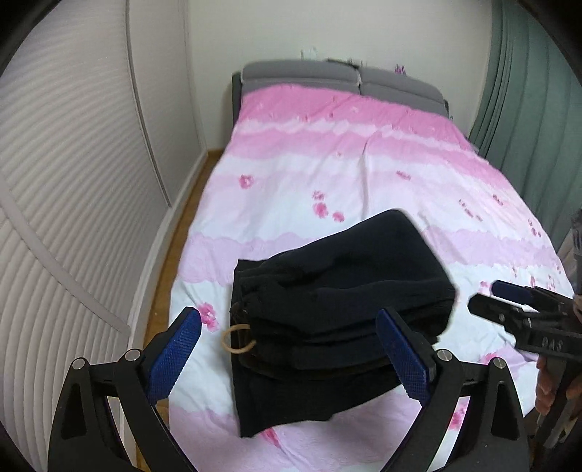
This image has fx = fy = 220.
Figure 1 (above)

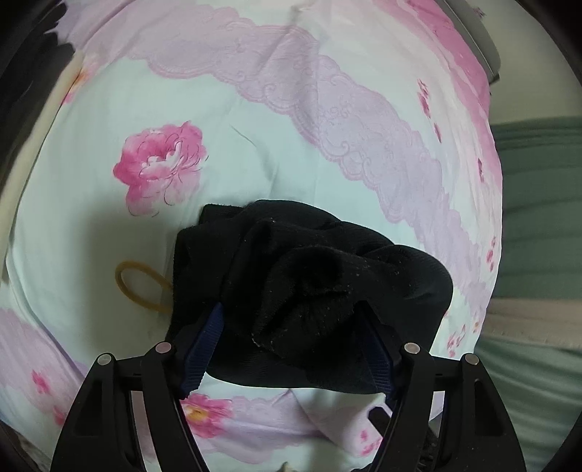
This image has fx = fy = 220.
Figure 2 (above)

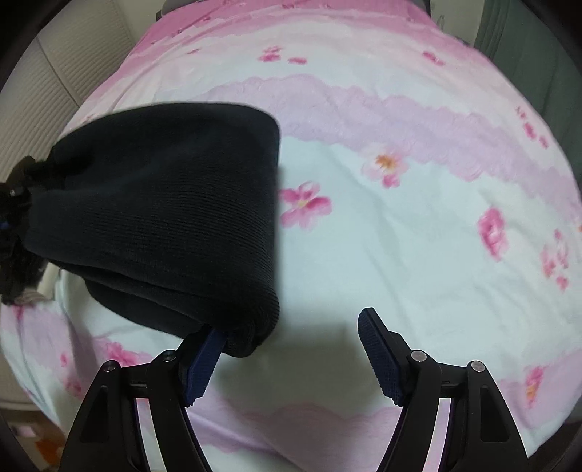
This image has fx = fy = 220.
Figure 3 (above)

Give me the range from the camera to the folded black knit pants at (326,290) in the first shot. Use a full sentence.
The range from the camera to the folded black knit pants at (326,290) in the first shot is 20.8 cm.
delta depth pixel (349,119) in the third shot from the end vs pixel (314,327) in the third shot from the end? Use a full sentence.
How much farther pixel (349,119) in the third shot from the end is than pixel (314,327) in the third shot from the end from the camera: 83.2 cm.
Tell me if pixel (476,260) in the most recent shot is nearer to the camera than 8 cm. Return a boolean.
false
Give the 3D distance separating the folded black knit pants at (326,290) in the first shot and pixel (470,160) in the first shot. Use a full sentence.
Measured in 3D, the distance from the folded black knit pants at (326,290) in the first shot to pixel (470,160) in the first shot is 136.3 cm.
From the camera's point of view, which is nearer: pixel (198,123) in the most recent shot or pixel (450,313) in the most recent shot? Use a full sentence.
Weighing pixel (198,123) in the most recent shot against pixel (450,313) in the most recent shot for camera distance, the nearer is pixel (198,123) in the most recent shot.
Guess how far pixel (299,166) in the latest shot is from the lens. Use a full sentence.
Judging by eye, pixel (299,166) in the latest shot is 22.6 cm from the camera.
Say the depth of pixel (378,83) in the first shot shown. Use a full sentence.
The depth of pixel (378,83) in the first shot shown is 134.2 cm.
